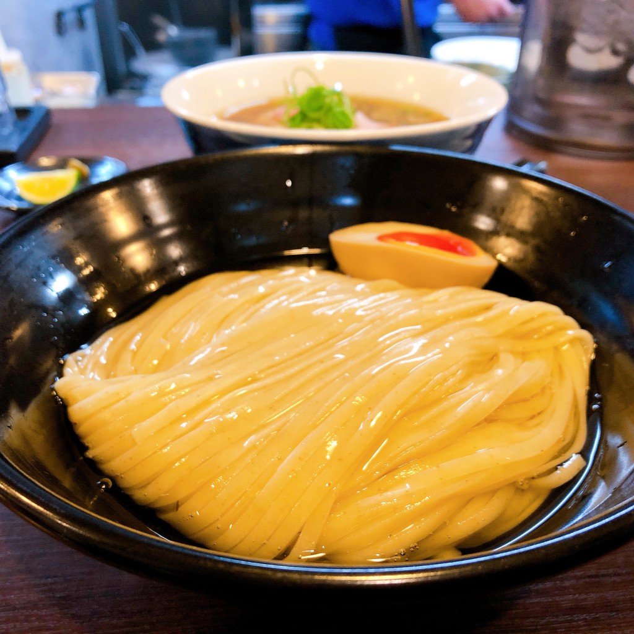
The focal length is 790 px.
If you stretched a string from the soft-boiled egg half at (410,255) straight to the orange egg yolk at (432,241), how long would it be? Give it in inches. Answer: About 0.5 in
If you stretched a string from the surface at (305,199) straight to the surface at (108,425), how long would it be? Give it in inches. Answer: About 4.9 in
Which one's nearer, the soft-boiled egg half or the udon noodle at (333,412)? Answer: The udon noodle
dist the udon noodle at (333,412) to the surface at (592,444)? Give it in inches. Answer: About 3.2 in
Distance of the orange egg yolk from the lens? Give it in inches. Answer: About 11.8 in
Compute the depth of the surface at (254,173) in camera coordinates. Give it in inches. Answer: About 12.0 in
